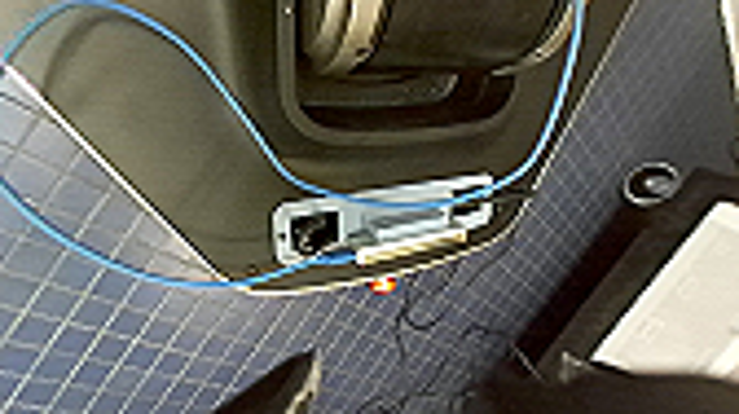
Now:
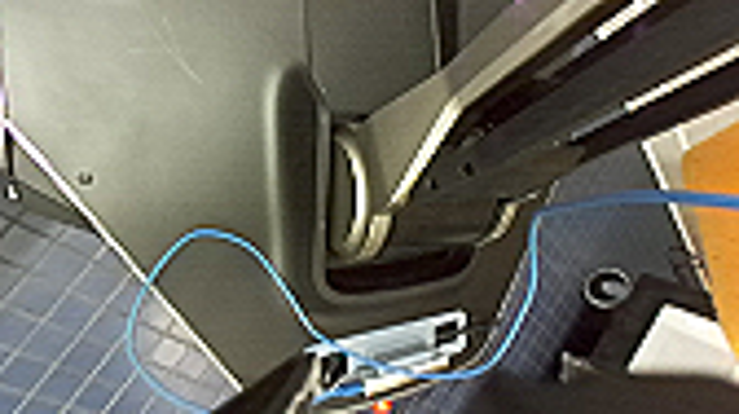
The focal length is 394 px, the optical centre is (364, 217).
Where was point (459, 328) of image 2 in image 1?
[484, 195]
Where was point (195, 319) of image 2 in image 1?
[109, 147]
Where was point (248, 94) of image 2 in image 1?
out of view
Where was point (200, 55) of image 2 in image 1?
out of view
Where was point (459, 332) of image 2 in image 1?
[484, 200]
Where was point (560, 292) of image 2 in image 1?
[596, 189]
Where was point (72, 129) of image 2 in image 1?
out of view
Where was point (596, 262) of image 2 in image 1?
[641, 155]
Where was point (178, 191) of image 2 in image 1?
out of view
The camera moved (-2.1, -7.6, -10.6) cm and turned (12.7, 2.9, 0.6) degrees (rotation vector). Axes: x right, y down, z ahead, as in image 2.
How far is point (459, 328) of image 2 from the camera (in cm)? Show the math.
Same point in image 1: (484, 195)
Lens distortion: small
Corrected for the turn = (484, 195) rotated by (-12.7, -2.9, -0.6) degrees = (464, 282)
Disparity in y = 282 - 328 = -46 px
Pixels from centre = 282 - 217 = 65 px
Depth = (focal length * move down - pixels from centre * move ahead) / disparity = (394 * (-7.6) - 65 * (-10.6)) / (-46) = (-2994.4 - (-689)) / (-46) = -2305.4 / (-46) = 50.1 cm
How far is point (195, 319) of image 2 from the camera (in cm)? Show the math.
Same point in image 1: (109, 147)
Lens distortion: small
Corrected for the turn = (109, 147) rotated by (-12.7, -2.9, -0.6) degrees = (83, 237)
Disparity in x = 83 - 195 = -112 px
Pixels from centre = 83 - 364 = -281 px
Depth = (focal length * move right - pixels from centre * move ahead) / disparity = (394 * (-2.1) - (-281) * (-10.6)) / (-112) = (-827.4 - 2978.6) / (-112) = -3806 / (-112) = 34.0 cm
